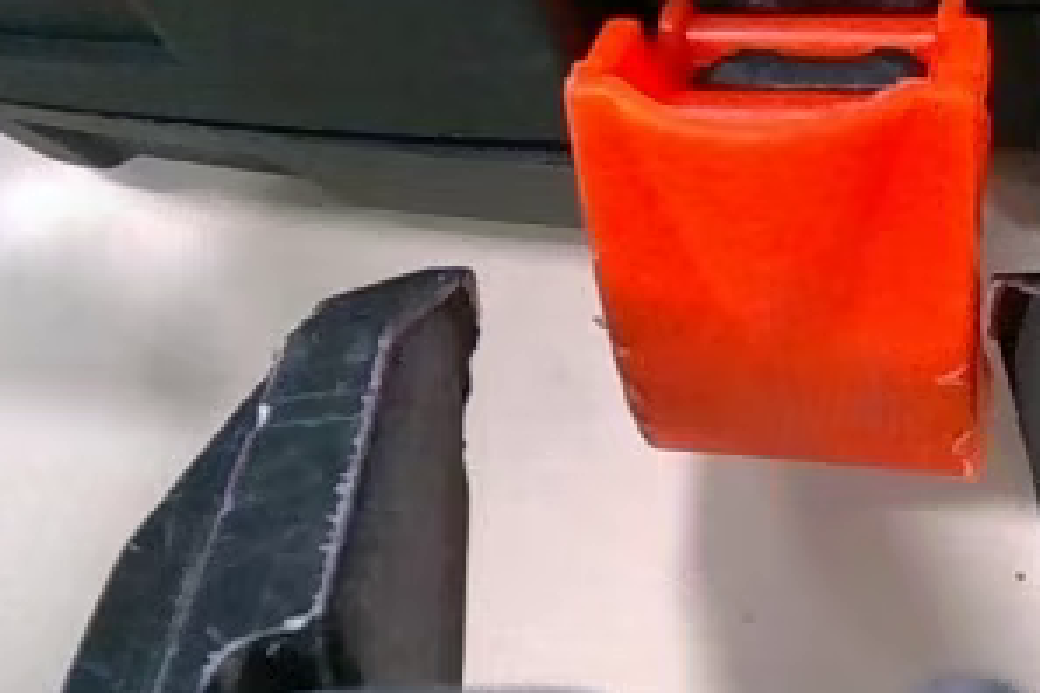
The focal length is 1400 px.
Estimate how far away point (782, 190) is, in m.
0.091
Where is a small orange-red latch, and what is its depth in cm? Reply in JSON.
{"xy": [779, 166], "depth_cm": 9.0}
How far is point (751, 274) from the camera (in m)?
0.096
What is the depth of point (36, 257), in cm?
16.6
